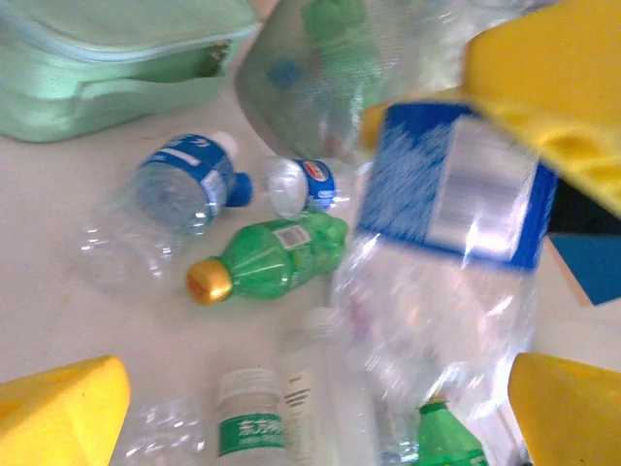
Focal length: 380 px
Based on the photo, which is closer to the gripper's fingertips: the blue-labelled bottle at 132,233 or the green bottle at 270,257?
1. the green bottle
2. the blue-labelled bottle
2

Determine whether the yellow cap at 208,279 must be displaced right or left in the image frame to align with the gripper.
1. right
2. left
1

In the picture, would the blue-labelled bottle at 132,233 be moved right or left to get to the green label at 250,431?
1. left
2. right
2

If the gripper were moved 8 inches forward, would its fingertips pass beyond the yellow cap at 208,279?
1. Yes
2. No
1

